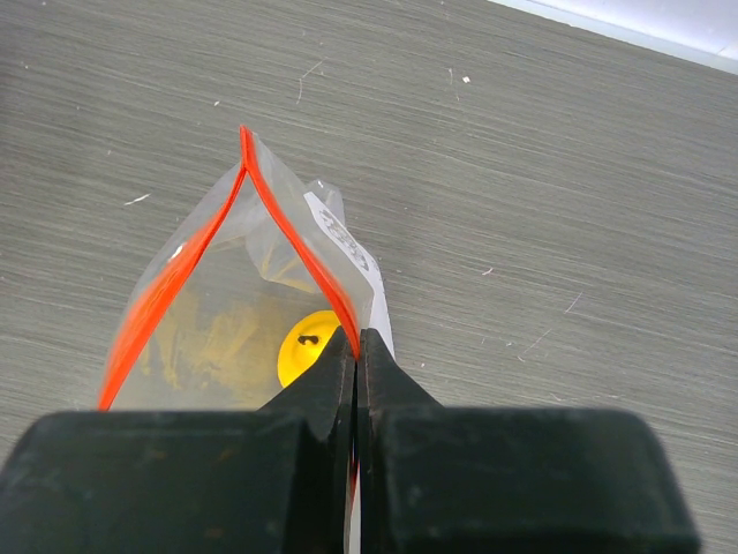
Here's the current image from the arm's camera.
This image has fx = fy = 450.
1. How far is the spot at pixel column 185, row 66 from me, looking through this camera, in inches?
Maybe 17.9 inches.
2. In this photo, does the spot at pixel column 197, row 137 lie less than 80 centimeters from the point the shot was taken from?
yes
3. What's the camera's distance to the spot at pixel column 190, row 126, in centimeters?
Its depth is about 44.3 centimeters.
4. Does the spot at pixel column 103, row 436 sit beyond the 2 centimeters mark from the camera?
yes
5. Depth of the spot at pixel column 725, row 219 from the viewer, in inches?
About 19.1 inches from the camera.
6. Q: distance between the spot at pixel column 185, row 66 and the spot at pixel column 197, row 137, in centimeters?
Around 8.0 centimeters.
